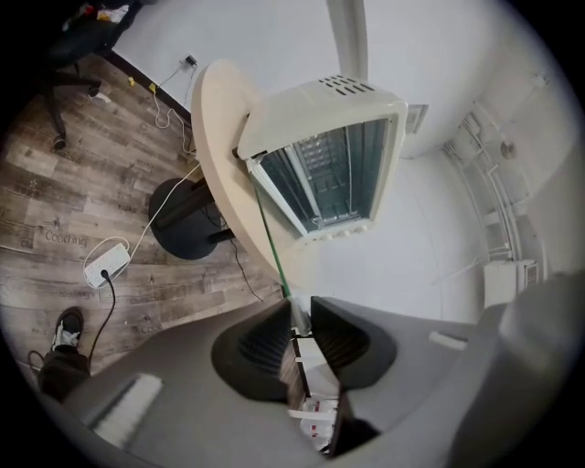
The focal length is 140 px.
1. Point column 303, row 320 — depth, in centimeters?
10.3
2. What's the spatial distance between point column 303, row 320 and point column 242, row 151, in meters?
0.220
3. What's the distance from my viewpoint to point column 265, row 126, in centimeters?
17.2
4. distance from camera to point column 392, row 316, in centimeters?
6.2
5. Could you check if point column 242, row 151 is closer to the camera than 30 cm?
yes
